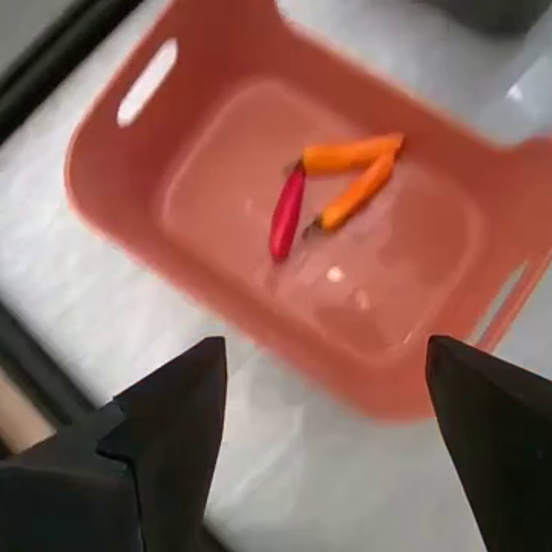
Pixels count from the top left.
Name the horizontal side of the gripper, as seen in the picture, where the orange bin near (x=428, y=269) is. Right.
Is it more than 32 cm in a straight line from the gripper's fingertips to the orange chili pepper near (x=333, y=158)? Answer yes or no. No.
From the orange bin near (x=428, y=269), is the orange chili pepper near (x=333, y=158) down or up in the frame? Up.
